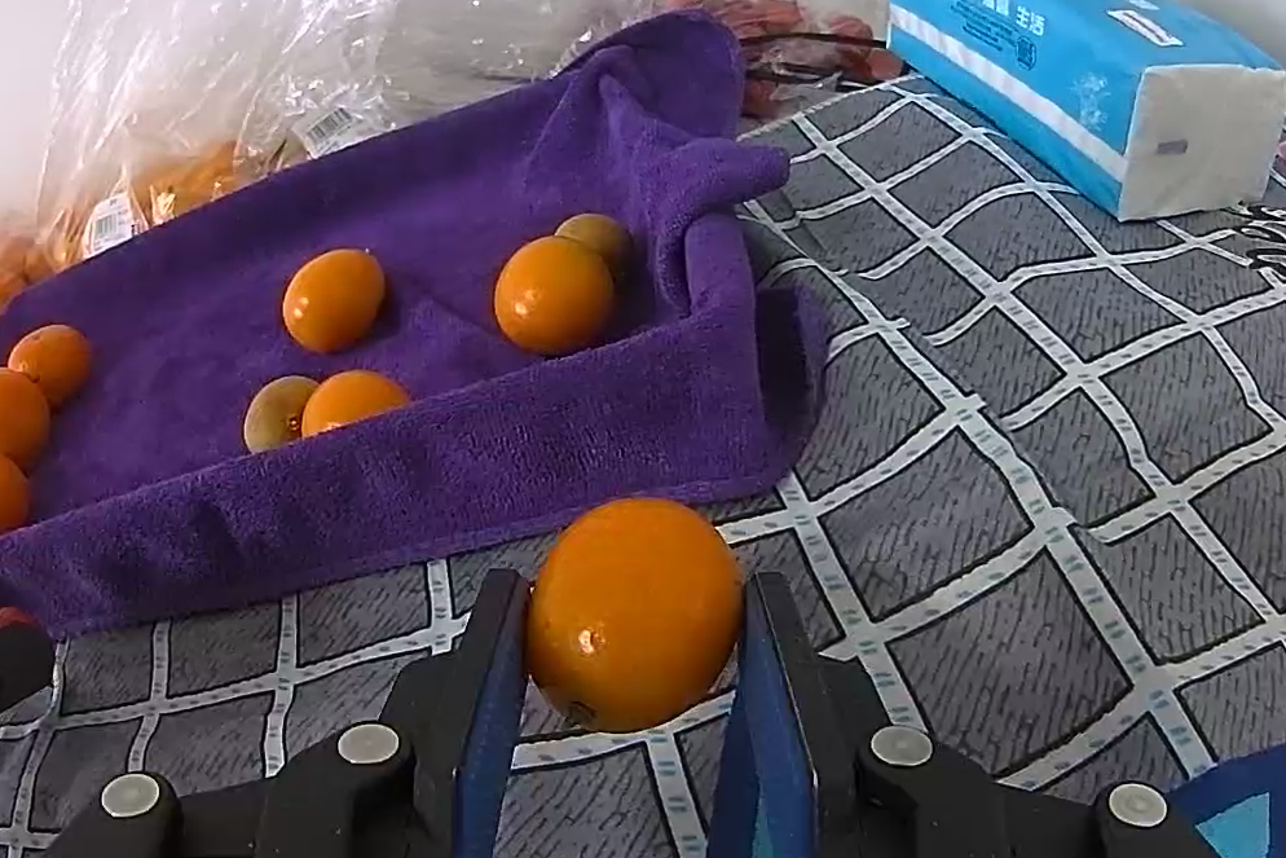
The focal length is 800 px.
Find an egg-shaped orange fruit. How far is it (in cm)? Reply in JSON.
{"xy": [637, 594], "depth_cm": 10.2}
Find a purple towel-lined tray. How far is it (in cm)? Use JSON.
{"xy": [155, 518], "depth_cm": 17.0}
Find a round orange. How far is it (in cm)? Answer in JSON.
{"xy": [335, 297], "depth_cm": 24.8}
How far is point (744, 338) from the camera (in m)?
0.172
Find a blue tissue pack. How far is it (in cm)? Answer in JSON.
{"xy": [1148, 104], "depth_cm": 18.4}
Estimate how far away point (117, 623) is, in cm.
18.1
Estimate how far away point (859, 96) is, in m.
0.301
